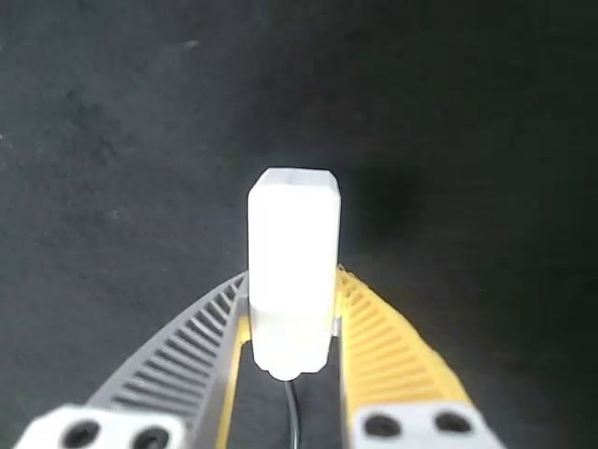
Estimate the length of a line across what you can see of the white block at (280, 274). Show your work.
Real size ≈ 2.2 cm
Opposite edges: (249, 274), (334, 274)
Size in the image = 334 - 249 = 85 px
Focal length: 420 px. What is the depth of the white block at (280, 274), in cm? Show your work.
Depth = focal length · real size / size in the image = 420 · 2.2 / 85 = 10.9 cm
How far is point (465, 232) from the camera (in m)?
0.131
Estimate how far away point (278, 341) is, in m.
0.112
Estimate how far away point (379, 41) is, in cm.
11.8
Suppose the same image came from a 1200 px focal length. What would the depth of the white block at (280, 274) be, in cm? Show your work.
Depth = focal length · real size / size in the image = 1200 · 2.2 / 85 = 31.1 cm
